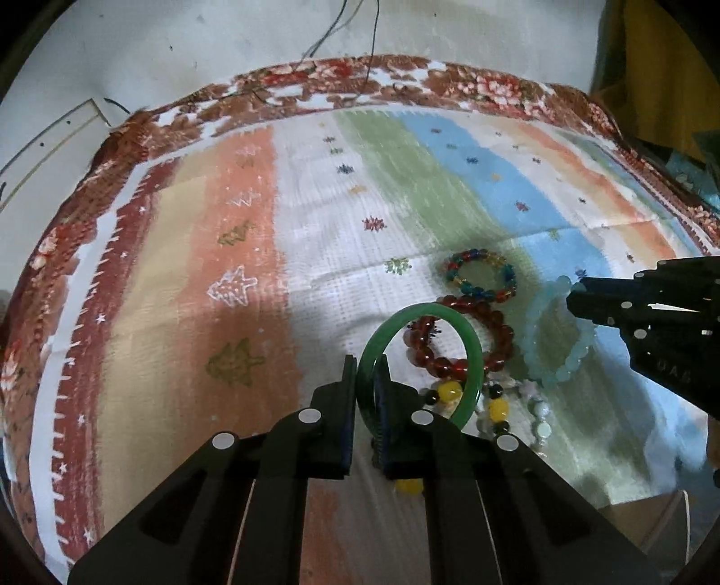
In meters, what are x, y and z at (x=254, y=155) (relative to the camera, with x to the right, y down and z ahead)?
(-0.166, -0.212, 0.353)

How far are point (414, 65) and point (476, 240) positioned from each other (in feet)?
2.555

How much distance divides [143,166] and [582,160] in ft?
3.174

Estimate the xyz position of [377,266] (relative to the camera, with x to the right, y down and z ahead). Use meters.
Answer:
(0.010, -0.025, 0.222)

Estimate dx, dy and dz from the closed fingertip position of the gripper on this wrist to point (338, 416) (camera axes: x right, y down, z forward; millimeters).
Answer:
(-8, 3, -49)

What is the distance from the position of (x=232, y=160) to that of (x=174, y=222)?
0.148 meters

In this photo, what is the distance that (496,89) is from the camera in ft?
2.049

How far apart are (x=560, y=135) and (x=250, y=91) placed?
2.875 feet

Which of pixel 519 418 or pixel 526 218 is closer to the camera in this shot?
pixel 519 418

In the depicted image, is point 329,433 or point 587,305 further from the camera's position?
point 587,305

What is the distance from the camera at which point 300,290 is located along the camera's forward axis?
20.6 cm

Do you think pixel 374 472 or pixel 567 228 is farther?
pixel 567 228

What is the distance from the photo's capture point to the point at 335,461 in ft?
0.212

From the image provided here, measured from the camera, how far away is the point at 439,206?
0.277 m

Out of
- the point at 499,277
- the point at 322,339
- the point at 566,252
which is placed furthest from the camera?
the point at 566,252

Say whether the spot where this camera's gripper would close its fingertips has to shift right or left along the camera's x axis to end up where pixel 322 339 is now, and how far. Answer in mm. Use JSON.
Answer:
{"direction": "left", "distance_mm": 28}

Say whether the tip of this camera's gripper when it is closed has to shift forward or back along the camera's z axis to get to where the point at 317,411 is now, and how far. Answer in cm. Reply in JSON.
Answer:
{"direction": "back", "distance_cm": 5.0}

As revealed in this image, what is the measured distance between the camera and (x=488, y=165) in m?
0.346

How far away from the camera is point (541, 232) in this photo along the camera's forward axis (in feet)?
0.846

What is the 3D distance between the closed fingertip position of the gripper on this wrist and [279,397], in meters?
0.064

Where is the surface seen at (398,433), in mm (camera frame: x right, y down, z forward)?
(10, 40, 75)

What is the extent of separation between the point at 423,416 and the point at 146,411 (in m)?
0.190

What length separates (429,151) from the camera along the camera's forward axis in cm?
36.1

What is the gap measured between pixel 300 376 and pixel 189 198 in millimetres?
292

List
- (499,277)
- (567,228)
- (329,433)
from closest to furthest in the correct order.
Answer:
(329,433) < (499,277) < (567,228)

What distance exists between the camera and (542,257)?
235 millimetres

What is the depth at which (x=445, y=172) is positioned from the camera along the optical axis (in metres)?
0.324
